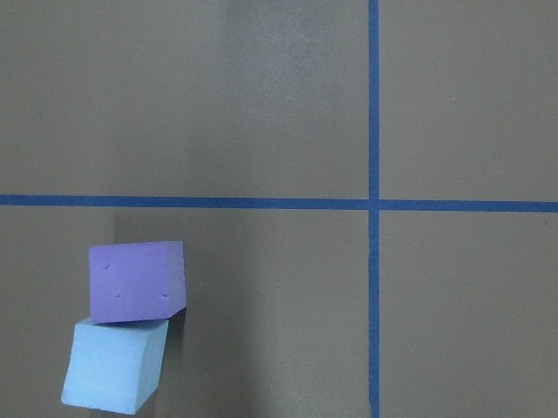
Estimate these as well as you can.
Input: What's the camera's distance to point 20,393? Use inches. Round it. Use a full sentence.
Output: The camera is separated from point 20,393 by 14 in.
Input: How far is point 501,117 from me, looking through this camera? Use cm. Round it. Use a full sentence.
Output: From where the picture was taken, point 501,117 is about 39 cm away.
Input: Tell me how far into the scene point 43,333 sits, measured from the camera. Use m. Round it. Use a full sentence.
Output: Looking through the camera, point 43,333 is about 0.37 m away.
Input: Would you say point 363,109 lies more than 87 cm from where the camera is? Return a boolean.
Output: False
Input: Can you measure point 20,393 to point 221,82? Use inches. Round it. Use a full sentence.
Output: Point 221,82 lies at a distance from point 20,393 of about 14 in.
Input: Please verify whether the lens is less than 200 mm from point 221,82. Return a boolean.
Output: False
